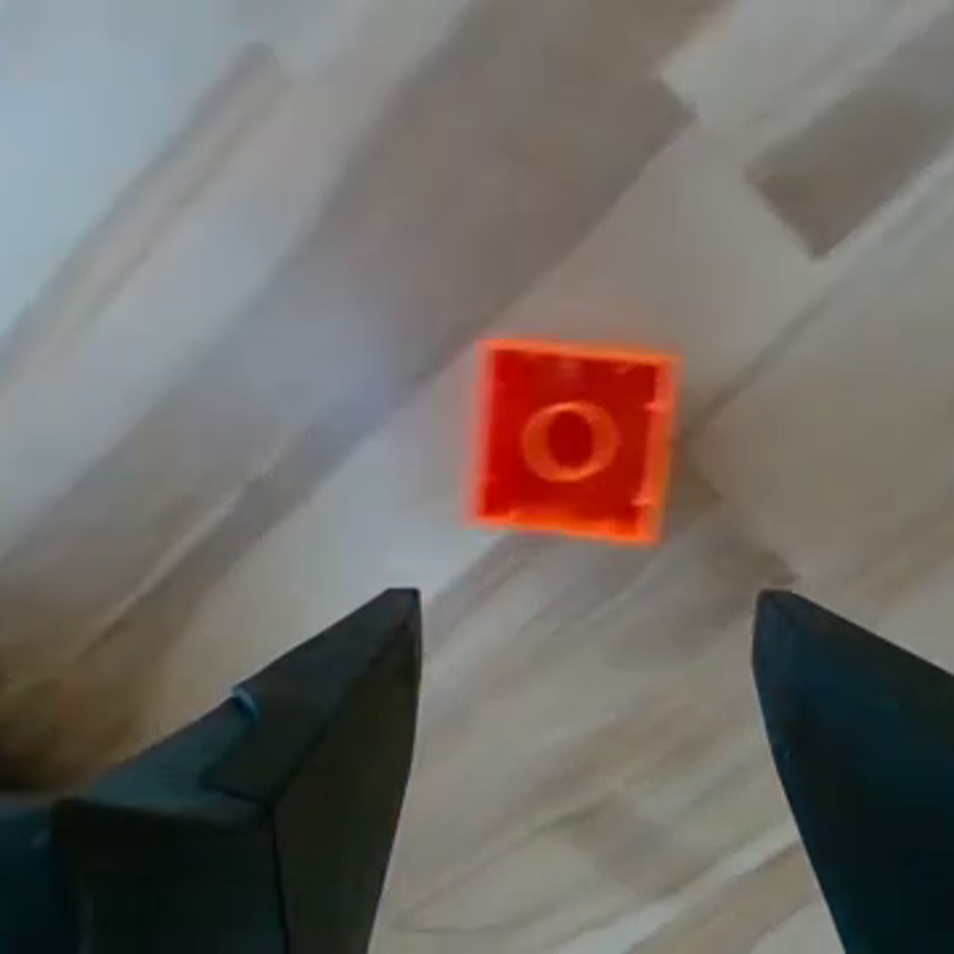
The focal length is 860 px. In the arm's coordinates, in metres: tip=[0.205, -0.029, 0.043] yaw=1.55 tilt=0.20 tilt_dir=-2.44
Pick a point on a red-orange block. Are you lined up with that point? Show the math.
Red-orange block: pixel (579, 401)
Going straight down, the gripper lands at: (613, 553)
Gap right in the image ≈ -0.007 m
Gap up in the image ≈ 0.025 m
Image right, in the arm's axes = (cos(yaw), sin(yaw)) = (cos(1.55), sin(1.55)) = (0.021, 1.000)
Image up, in the arm's axes = (-sin(yaw), cos(yaw)) = (-1.000, 0.021)
Move = gap right × image right + gap up × image up = -0.007 × (0.021, 1.000) + 0.025 × (-1.000, 0.021) = (-0.025, -0.006) m
Target = tip + move = (0.205, -0.029) + (-0.025, -0.006) = (0.180, -0.035) m
Length of the move = √((-0.025)² + (-0.006)²) = 0.026 m
Lined up (within 0.02 m)? 0.026 ≥ 0.02, so no
